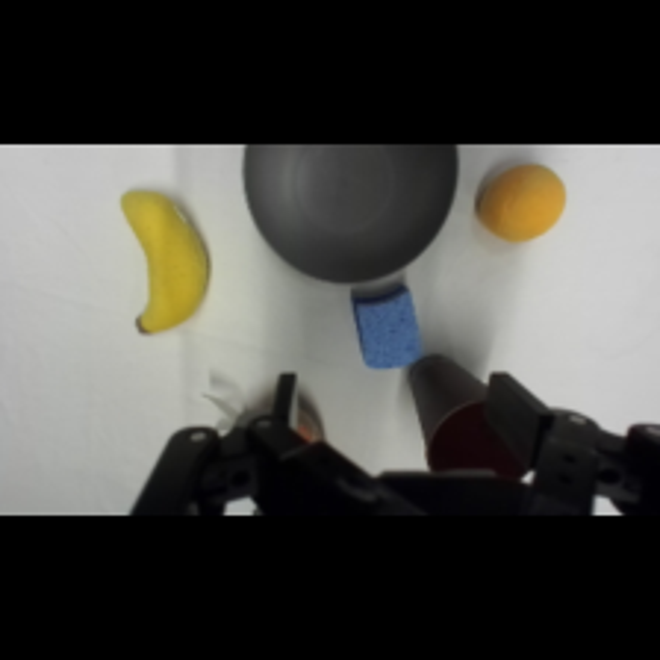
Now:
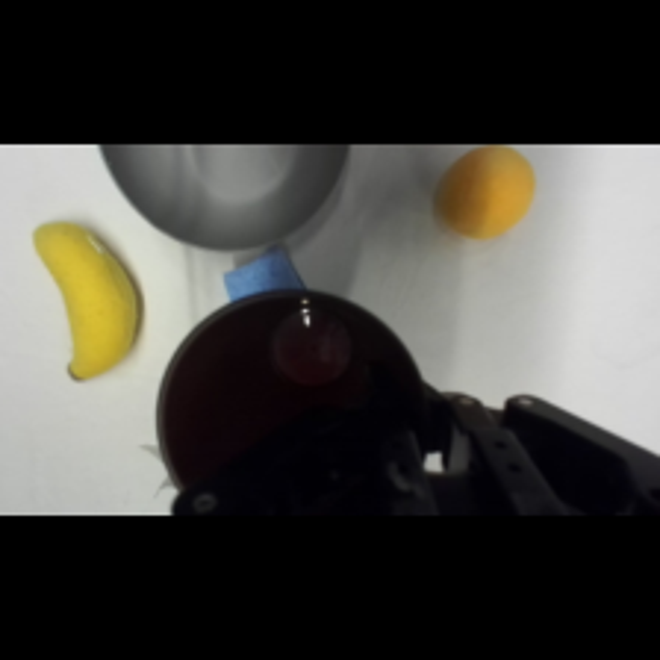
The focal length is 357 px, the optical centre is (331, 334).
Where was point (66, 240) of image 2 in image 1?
[156, 208]
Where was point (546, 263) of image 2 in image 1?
[562, 267]
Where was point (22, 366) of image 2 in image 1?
[92, 317]
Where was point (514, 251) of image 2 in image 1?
[537, 255]
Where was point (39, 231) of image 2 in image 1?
[129, 196]
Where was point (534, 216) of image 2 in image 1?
[558, 226]
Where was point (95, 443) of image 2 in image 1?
[152, 391]
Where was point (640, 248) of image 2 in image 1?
[640, 262]
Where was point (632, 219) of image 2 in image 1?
[636, 236]
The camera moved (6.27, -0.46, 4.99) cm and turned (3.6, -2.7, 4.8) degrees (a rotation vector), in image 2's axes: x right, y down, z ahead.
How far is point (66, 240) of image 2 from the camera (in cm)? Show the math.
Match in image 1: (156, 208)
Lens distortion: small
Corrected for the turn = (156, 208) rotated by (-3.6, 2.7, -4.8) degrees = (171, 249)
Disparity in x = 171 - 66 = 105 px
Pixels from centre = 171 - 331 = -160 px
Depth = (focal length * move right - pixels from centre * move ahead) / disparity = (357 * 6.27 - (-160) * 4.99) / 105 = (2238.39 - (-798.4)) / 105 = 3036.79 / 105 = 28.9 cm
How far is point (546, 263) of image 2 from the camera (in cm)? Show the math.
Match in image 1: (562, 267)
Lens distortion: small
Corrected for the turn = (562, 267) rotated by (-3.6, 2.7, -4.8) degrees = (578, 268)
Disparity in x = 578 - 546 = 32 px
Pixels from centre = 578 - 331 = 247 px
Depth = (focal length * move right - pixels from centre * move ahead) / disparity = (357 * 6.27 - 247 * 4.99) / 32 = (2238.39 - 1232.53) / 32 = 1005.86 / 32 = 31.4 cm
